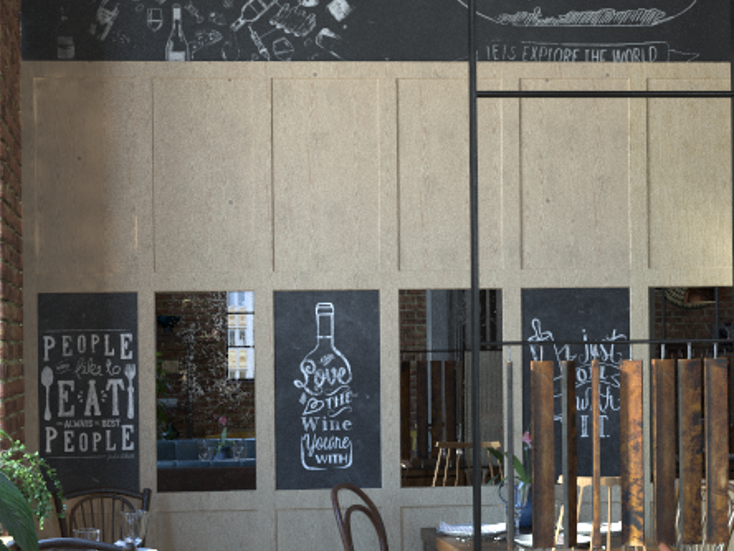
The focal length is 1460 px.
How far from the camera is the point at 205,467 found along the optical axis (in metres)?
5.52

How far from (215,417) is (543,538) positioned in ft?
6.36

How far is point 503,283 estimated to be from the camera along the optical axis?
5726mm

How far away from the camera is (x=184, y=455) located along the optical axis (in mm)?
5507

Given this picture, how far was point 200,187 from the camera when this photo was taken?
557 centimetres

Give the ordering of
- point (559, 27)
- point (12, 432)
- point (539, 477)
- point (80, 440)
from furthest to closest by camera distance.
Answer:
1. point (559, 27)
2. point (80, 440)
3. point (12, 432)
4. point (539, 477)

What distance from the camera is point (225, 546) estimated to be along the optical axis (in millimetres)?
5510

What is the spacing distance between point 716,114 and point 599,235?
26.4 inches

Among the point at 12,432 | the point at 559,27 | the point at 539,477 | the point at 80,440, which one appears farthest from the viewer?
the point at 559,27

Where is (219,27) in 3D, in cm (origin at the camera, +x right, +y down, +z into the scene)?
(-58, -95, 563)

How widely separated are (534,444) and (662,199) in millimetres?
2185

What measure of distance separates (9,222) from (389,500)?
182 centimetres

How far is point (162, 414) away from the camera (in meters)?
5.50

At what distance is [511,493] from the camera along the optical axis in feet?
12.7

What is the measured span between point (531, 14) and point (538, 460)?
2.44 metres

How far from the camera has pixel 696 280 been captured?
5844mm

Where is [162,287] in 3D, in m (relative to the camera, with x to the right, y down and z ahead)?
(-0.78, 0.04, 5.52)

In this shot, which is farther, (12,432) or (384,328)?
(384,328)

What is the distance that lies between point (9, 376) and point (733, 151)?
2401mm

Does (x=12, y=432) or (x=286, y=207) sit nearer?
(x=12, y=432)

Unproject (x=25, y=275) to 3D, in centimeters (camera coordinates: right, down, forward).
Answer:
(-129, 0, 545)

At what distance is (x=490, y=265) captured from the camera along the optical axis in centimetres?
573

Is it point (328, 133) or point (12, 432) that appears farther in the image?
point (328, 133)
